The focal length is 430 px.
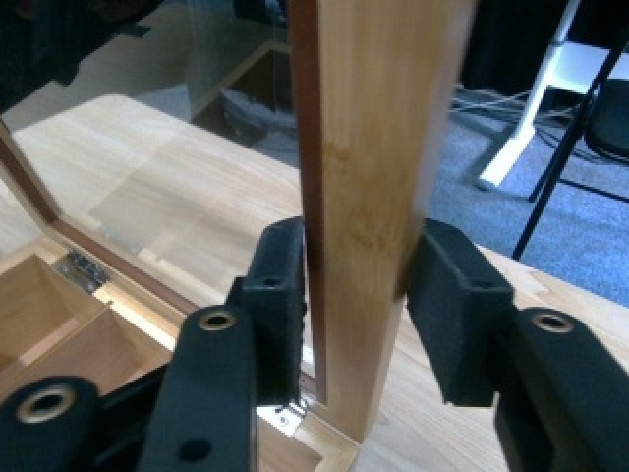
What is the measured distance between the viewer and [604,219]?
1325mm

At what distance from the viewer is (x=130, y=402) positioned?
0.200 feet

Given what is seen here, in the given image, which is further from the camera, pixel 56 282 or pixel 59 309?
pixel 59 309

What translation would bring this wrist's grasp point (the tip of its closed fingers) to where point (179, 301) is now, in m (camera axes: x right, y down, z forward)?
(-0.079, 0.028, 0.108)

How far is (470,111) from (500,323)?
1.95 meters

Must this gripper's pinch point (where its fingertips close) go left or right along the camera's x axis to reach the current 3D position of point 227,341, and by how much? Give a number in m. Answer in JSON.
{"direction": "left", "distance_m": 0.022}

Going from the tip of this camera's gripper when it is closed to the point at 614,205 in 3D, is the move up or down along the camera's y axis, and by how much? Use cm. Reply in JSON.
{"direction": "up", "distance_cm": 10.6}

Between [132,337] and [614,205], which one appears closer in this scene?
[132,337]

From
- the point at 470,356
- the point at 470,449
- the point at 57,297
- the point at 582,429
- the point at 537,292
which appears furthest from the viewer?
the point at 537,292

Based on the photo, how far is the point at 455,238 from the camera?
0.297ft

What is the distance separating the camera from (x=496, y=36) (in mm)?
1759

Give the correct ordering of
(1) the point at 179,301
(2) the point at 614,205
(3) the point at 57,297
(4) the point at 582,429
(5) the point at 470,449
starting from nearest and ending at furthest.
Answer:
1. (4) the point at 582,429
2. (1) the point at 179,301
3. (5) the point at 470,449
4. (3) the point at 57,297
5. (2) the point at 614,205

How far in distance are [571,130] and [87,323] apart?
102.5cm

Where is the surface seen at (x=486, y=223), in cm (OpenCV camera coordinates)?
(52.8, -3.9, 130.9)

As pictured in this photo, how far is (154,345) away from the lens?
220 mm

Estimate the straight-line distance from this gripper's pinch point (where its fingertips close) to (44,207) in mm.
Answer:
220

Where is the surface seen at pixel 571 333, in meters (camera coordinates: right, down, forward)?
(0.039, 0.015, 0.065)

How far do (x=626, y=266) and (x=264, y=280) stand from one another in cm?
142.1

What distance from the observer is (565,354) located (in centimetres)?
6.0

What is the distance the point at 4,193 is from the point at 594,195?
5.212 ft

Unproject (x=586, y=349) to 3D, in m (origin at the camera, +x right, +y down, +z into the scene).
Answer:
(0.039, 0.016, 0.061)

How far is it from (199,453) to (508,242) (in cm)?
133.4

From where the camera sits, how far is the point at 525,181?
1461 mm

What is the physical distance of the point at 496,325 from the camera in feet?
0.24

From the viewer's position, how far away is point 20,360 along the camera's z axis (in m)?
0.27

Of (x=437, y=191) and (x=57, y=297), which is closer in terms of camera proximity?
(x=57, y=297)

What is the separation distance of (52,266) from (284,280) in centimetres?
22.9
